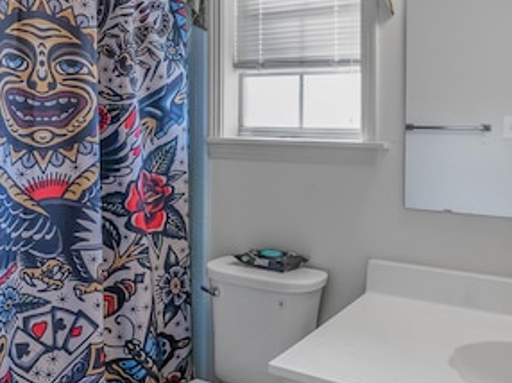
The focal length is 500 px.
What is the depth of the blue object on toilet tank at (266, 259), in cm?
166.7
